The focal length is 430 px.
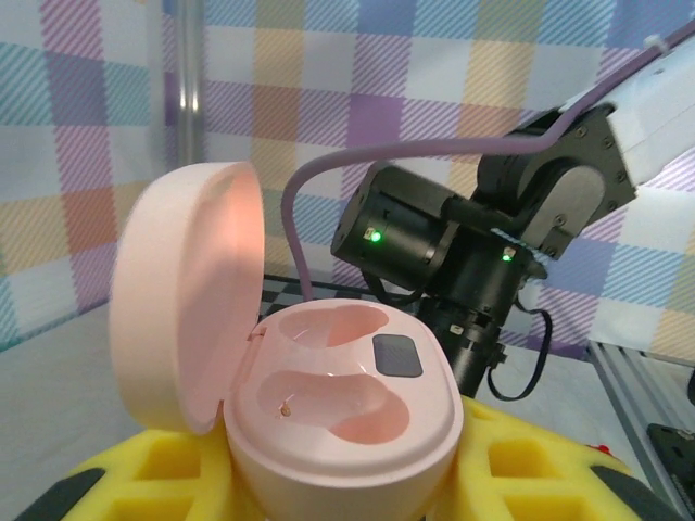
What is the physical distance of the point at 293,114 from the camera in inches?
28.72

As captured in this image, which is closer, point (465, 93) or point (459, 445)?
point (459, 445)

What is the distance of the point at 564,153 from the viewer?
0.240 meters

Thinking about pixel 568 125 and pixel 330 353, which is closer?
pixel 330 353

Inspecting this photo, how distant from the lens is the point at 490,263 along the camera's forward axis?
0.879 feet

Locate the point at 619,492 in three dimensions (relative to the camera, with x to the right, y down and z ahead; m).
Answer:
(0.036, 0.030, 0.055)

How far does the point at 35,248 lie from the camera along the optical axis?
1.790 feet

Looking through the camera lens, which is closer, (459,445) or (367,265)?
(459,445)

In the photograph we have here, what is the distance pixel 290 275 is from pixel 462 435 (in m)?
0.757

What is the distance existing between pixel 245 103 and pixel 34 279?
1.408 feet

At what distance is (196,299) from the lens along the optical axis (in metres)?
0.074

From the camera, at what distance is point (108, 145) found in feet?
2.068

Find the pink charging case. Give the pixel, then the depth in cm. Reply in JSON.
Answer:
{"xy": [342, 403], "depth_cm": 6.8}

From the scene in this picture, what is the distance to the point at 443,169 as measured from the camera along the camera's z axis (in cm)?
68.2

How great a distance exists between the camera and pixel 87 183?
0.607 metres

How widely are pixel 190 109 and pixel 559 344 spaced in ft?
2.463

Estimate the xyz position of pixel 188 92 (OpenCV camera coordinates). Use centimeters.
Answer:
(-26.8, -29.7, 74.3)

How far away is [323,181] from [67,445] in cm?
52.5
